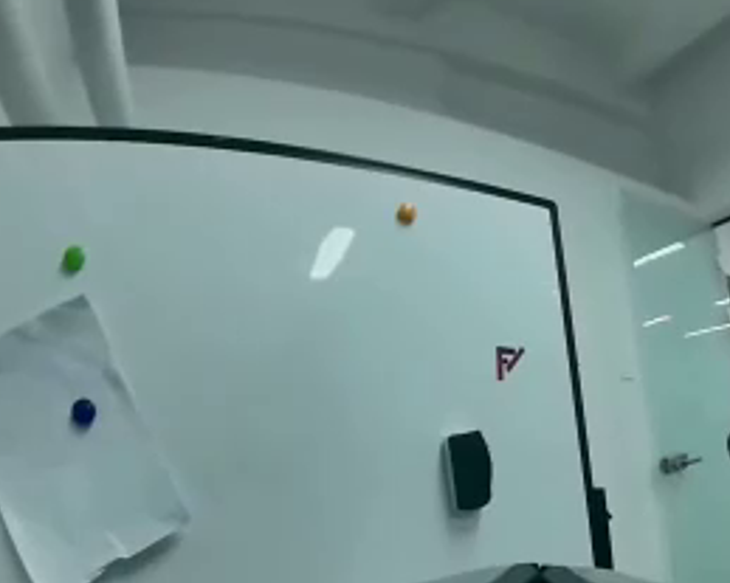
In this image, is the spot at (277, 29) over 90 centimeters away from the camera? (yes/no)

Yes

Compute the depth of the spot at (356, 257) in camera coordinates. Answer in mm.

About 658 millimeters.

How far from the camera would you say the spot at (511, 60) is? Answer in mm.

Its depth is about 2173 millimeters.

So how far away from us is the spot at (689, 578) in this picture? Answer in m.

1.291 meters.

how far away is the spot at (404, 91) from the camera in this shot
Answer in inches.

It's roughly 73.8 inches from the lens.

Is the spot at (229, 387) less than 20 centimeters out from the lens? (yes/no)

No

